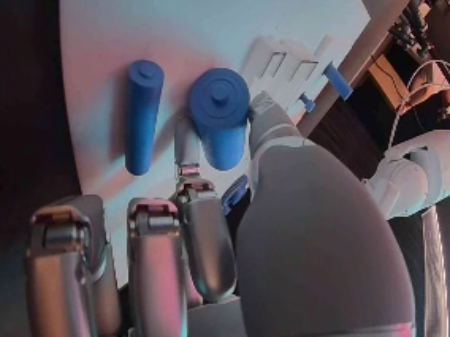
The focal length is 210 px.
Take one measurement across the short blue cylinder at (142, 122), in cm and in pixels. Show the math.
True size ≈ 4.8 cm
Opposite edges: (139, 175), (147, 61)
Size in the image = sqrt((147 - 139)^2 + (175 - 61)^2) = 114 px
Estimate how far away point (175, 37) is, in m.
0.08
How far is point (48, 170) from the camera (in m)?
0.08
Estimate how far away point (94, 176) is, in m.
0.10
